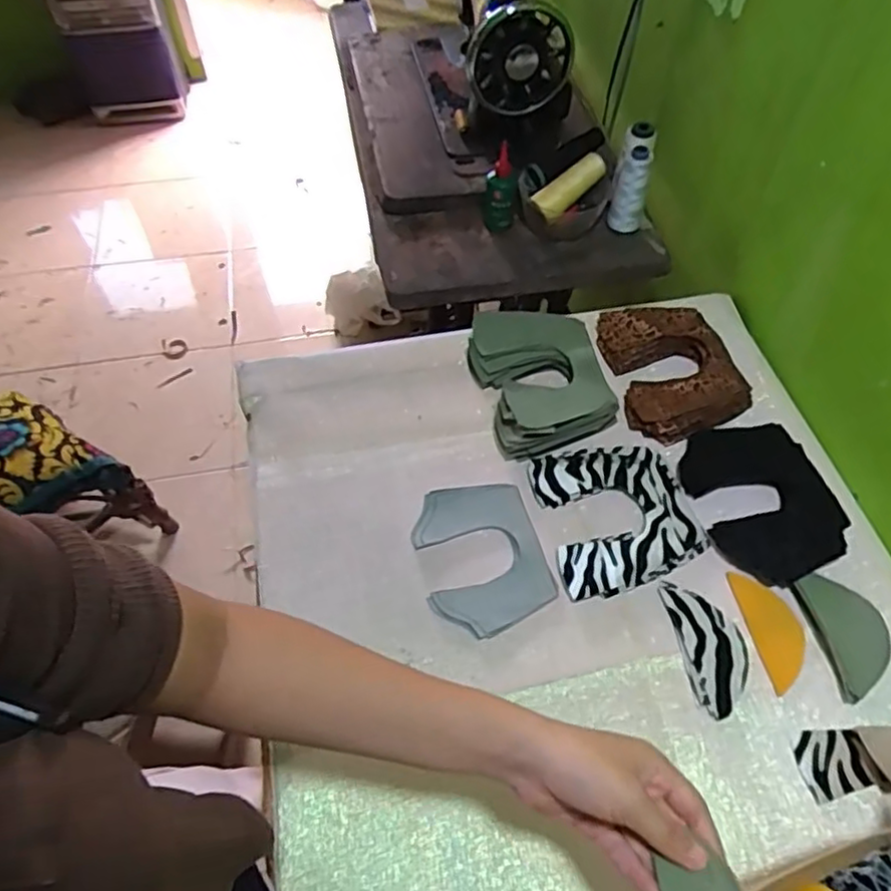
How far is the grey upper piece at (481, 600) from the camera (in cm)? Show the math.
Edge pixels: (440, 489), (498, 634)
Actual span ≈ 15.1 cm
Span in the image = √((498 - 440)² + (634 - 489)²) = 156 px
Focal length ≈ 670 px
Distance from the camera = focal length · actual span / span in the image = 670 · 15.1 / 156 = 64.9 cm
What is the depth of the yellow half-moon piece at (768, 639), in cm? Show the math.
Edge pixels: (730, 571), (783, 695)
Actual span ≈ 12.2 cm
Span in the image = √((783 - 730)² + (695 - 571)²) = 135 px
Distance from the camera = focal length · actual span / span in the image = 670 · 12.2 / 135 = 60.5 cm
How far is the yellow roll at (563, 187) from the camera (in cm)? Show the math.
Edge pixels: (539, 212), (603, 160)
Actual span ≈ 11.2 cm
Span in the image = √((603 - 539)² + (212 - 160)²) = 82 px
Distance from the camera = focal length · actual span / span in the image = 670 · 11.2 / 82 = 91.5 cm
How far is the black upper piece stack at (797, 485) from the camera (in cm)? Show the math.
Edge pixels: (706, 431), (792, 585)
Actual span ≈ 17.8 cm
Span in the image = √((792 - 706)² + (585 - 431)²) = 176 px
Distance from the camera = focal length · actual span / span in the image = 670 · 17.8 / 176 = 67.8 cm
